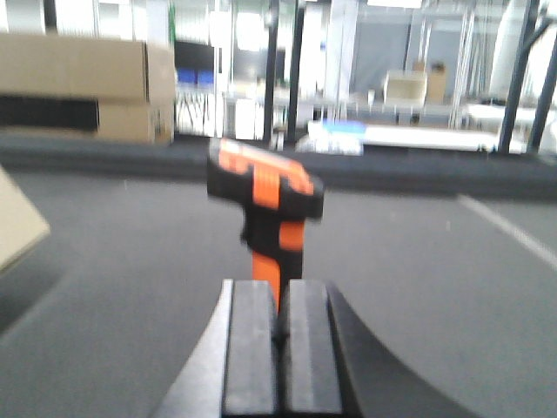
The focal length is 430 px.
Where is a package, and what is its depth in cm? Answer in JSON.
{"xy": [47, 65], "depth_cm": 94.4}
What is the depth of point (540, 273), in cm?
59.9
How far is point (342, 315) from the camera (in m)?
0.102
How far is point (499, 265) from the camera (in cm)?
61.6
